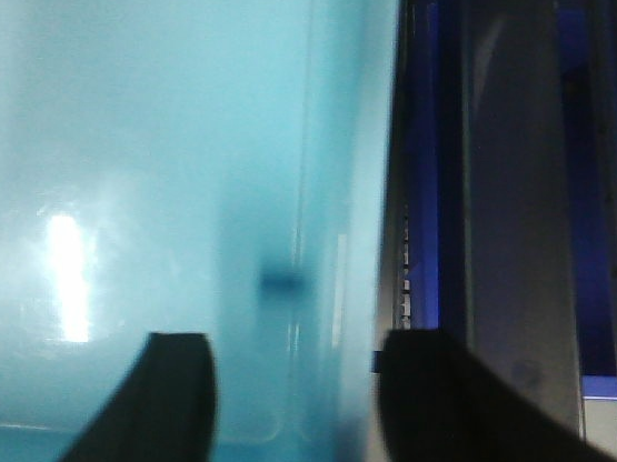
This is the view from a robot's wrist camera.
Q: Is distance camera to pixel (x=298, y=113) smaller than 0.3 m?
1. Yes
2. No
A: 1
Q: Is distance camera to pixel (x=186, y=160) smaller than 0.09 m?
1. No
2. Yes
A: 1
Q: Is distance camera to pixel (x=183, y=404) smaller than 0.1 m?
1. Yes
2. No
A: 1
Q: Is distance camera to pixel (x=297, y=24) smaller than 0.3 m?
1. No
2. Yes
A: 2
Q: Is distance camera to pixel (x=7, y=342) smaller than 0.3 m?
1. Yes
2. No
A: 1
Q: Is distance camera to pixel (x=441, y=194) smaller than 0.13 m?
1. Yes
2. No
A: 2
